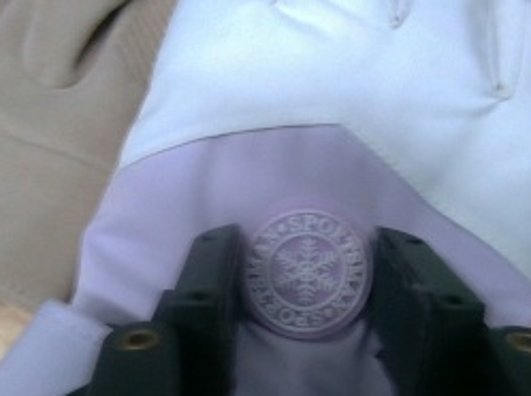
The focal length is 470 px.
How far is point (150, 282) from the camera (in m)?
0.099
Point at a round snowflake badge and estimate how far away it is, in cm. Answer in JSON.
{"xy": [306, 271], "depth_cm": 9.8}
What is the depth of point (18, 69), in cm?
14.8
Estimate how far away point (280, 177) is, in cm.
10.0
